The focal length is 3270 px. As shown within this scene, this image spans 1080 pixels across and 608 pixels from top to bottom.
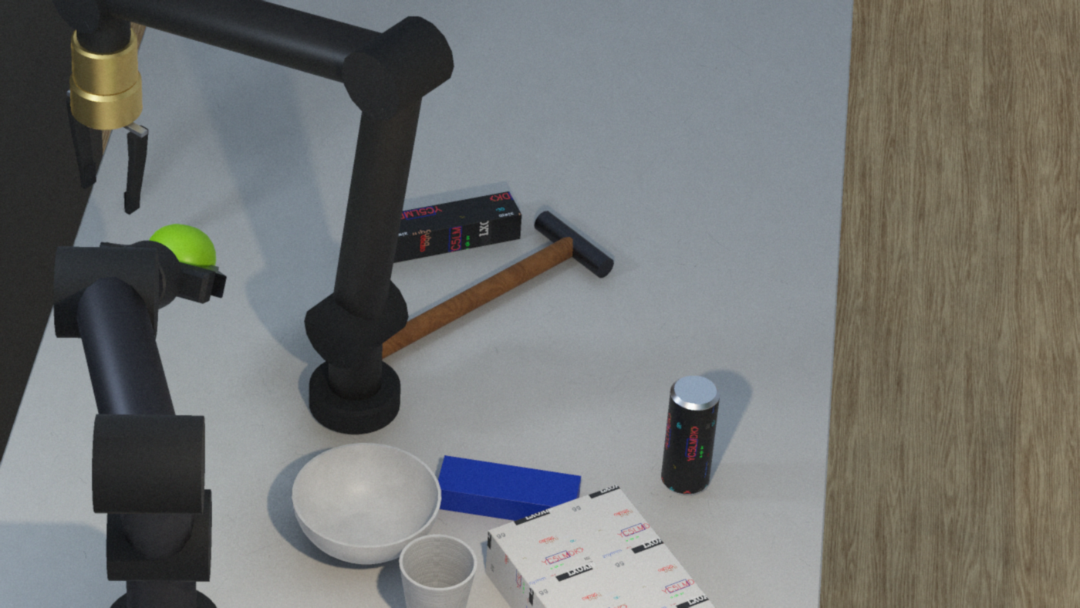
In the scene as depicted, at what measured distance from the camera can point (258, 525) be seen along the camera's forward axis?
11.395 feet

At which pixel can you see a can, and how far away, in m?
(690, 434), 3.479 m

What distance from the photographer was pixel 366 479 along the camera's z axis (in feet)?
11.489

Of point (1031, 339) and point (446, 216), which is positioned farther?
point (1031, 339)

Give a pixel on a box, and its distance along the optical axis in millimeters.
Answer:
(457, 226), 3804 millimeters

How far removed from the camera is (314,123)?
399.5 centimetres

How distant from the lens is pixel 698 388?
3474 mm

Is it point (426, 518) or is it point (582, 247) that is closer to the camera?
point (426, 518)

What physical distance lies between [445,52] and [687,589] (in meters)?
0.601

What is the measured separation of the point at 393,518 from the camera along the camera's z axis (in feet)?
11.435

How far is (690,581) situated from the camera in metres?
3.356

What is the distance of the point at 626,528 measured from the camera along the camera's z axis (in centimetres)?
340.8

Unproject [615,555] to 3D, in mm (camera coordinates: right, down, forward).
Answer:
(78, 259, 3378)

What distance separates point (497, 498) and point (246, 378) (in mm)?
349

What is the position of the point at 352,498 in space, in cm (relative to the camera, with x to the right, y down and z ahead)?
(-20.1, 20.7, 349.8)

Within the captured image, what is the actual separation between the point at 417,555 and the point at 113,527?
13.46 inches

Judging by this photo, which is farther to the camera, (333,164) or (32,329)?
(32,329)

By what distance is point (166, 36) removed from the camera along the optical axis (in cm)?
411.2

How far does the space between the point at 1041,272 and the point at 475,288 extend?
1478 millimetres
